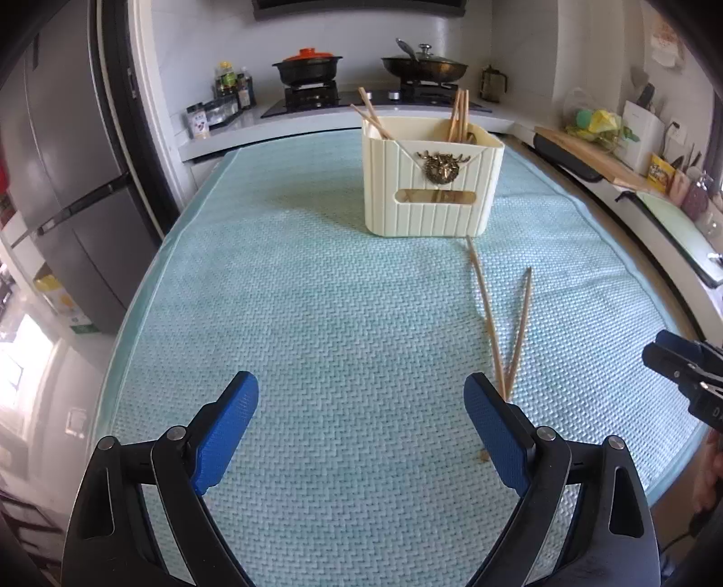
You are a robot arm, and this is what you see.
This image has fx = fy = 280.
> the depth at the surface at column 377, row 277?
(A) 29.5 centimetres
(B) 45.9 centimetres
A
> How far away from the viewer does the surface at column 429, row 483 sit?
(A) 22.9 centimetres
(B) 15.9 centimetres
B
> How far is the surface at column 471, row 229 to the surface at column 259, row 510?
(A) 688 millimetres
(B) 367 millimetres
B
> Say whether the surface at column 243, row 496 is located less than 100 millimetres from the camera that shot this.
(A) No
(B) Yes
A
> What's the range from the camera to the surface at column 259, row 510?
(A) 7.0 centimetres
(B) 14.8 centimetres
B
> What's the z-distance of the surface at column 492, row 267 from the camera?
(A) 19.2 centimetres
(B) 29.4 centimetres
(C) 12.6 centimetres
B
